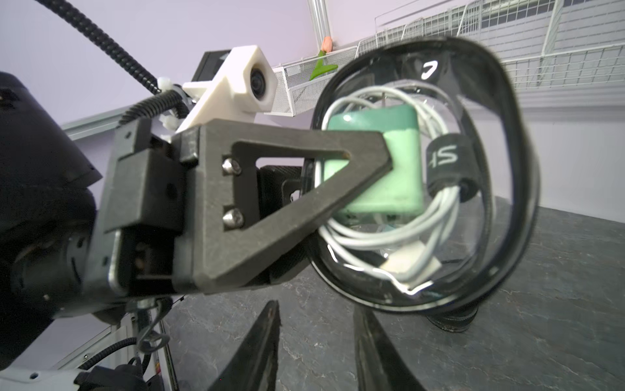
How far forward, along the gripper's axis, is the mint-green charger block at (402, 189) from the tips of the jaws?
Something like 0.6 cm.
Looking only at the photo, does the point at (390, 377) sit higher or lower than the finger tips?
In the photo, the point at (390, 377) appears lower than the finger tips.
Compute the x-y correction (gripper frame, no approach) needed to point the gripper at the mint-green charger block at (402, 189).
It's 3.0 cm right and 5.4 cm up in the gripper's frame.
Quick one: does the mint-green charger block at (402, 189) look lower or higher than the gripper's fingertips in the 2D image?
In the 2D image, the mint-green charger block at (402, 189) appears higher than the gripper's fingertips.
